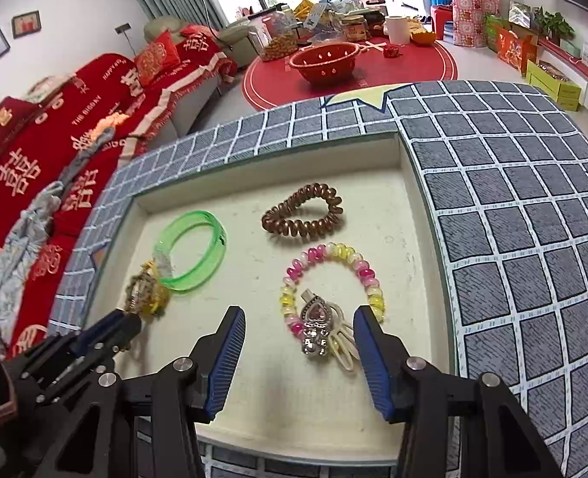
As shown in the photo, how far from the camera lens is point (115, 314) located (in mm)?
174

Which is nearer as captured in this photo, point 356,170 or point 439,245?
point 439,245

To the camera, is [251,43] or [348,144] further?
[251,43]

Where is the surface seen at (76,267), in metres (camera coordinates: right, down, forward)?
(-0.344, 0.041, 0.315)

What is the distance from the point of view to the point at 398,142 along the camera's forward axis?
18.6 centimetres

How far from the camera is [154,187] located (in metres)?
0.26

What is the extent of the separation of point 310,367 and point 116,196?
1.360 feet

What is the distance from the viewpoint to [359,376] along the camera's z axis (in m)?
0.13

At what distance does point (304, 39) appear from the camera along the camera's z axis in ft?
2.86

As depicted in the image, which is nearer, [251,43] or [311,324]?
[311,324]

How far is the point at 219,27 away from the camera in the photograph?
226.4cm

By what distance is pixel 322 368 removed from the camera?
0.14 m

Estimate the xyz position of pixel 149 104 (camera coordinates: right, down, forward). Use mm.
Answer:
(-777, -728, 1152)

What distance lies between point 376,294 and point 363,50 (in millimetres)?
847

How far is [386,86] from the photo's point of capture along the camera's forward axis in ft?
0.95

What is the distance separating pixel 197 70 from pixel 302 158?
1.77m

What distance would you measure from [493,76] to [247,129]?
183.0cm

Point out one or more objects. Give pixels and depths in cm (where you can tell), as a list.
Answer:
- tray [418,193]: 15.6 cm
- beaded bracelet [333,286]
- heart pendant [316,328]: 14.1 cm
